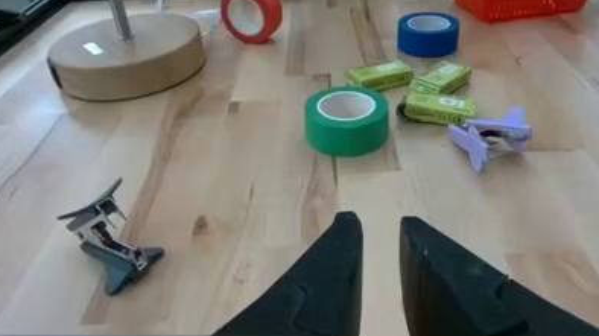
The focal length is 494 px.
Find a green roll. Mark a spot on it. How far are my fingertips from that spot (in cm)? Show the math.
Where the fingertips would meet: pixel (381, 236), depth ≈ 11.0 cm
Green roll: pixel (347, 119), depth ≈ 38.8 cm
Ahead = object depth - fingertip depth = 38.8 - 11.0 = 27.8 cm
Right of the fingertips ≈ -0.1 cm
Down from the fingertips ≈ -4.4 cm
Distance = √(ahead² + right² + down²) = √(27.8² + (-0.1)² + (-4.4)²) = 28.1 cm
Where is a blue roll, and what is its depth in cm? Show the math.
Location: (426, 35)
Edge pixels: (397, 35), (458, 35)
Span in pixels = 458 - 397 = 61 px
True span ≈ 6.4 cm
Depth = focal length · true span / span in pixels = 494 · 6.4 / 61 = 51.8 cm
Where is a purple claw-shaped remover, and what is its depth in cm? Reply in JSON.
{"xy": [484, 132], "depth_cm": 39.0}
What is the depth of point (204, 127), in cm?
44.0
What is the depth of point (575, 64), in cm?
50.3
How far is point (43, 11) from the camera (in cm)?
67.9
